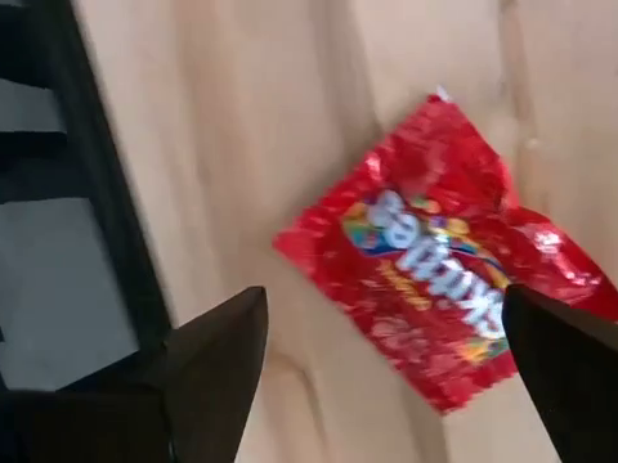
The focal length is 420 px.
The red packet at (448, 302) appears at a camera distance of 127 millimetres.
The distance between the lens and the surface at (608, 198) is 110 millimetres.
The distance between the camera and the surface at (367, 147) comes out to 130 millimetres.
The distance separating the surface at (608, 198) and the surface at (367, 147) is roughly 72 millimetres.
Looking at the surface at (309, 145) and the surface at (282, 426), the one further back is the surface at (282, 426).
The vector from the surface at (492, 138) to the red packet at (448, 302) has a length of 52 millimetres.
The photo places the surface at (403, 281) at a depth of 130 millimetres.
